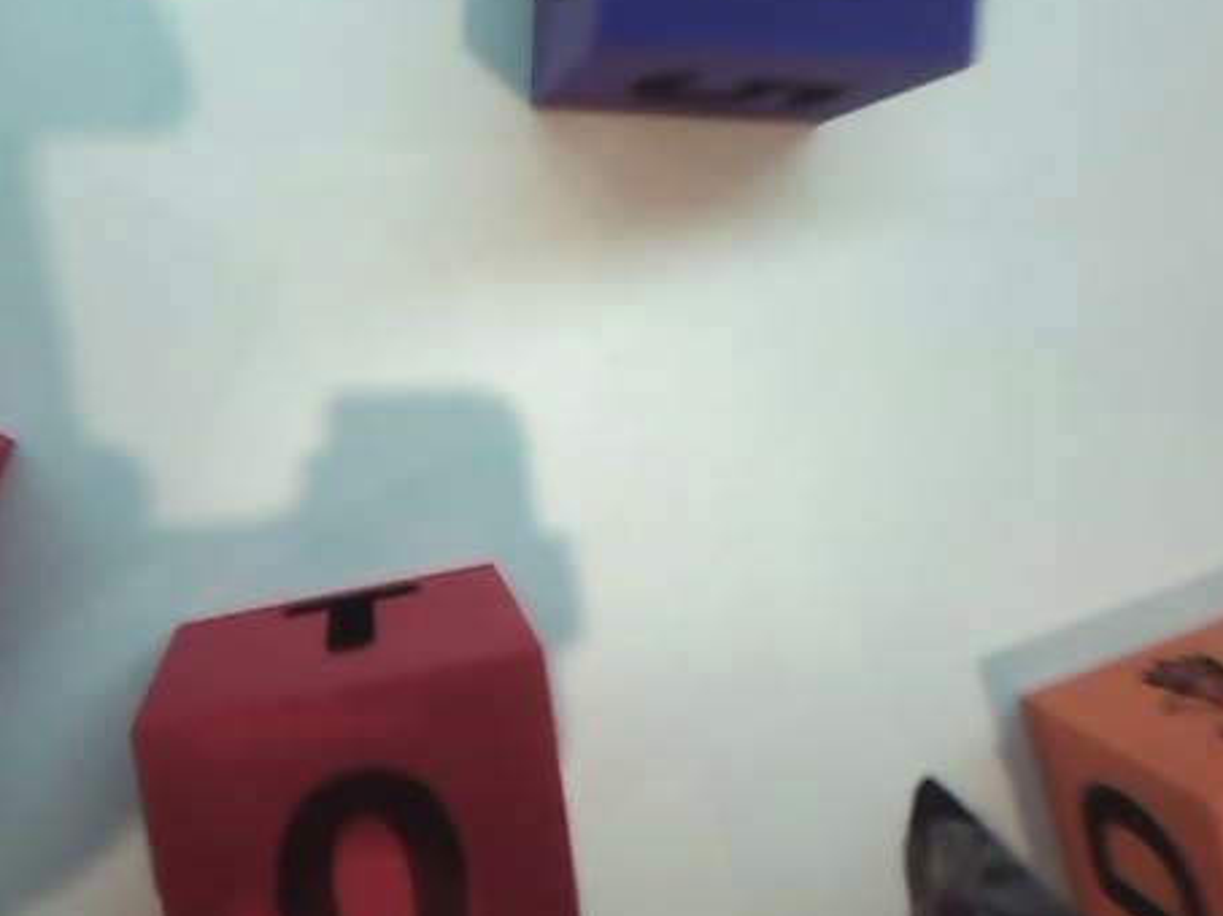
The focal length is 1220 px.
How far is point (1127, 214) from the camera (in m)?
0.218
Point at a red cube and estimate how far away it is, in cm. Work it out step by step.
Location: (349, 784)
Opposite edges: (148, 824), (557, 766)
Apparent size = √((557 − 148)² + (824 − 766)²) = 413 px
Physical size ≈ 4.9 cm
Distance = focal length × physical size / apparent size = 1220 × 4.9 / 413 = 14.5 cm
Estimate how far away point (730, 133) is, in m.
0.205
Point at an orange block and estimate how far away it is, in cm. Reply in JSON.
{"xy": [1208, 760], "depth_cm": 18.1}
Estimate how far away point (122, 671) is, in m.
0.193
